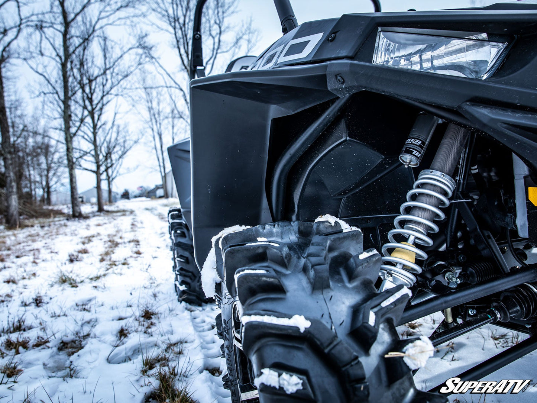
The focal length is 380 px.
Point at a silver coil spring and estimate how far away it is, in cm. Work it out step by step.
Location: (416, 226)
Opposite edges: (392, 279), (440, 172)
Size in pixels = sqrt((440 - 392)^2 + (279 - 172)^2) = 117 px
Real size ≈ 27.2 cm
Depth = focal length * real size / size in pixels = 380 * 27.2 / 117 = 88.3 cm
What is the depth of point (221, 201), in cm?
106.8
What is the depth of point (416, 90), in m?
0.723
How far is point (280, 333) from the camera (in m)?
0.625
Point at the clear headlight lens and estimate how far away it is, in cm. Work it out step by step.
Location: (438, 53)
Opposite edges: (375, 49), (499, 57)
Size in pixels = sqrt((499 - 375)^2 + (57 - 49)^2) = 124 px
Real size ≈ 24.8 cm
Depth = focal length * real size / size in pixels = 380 * 24.8 / 124 = 76.0 cm
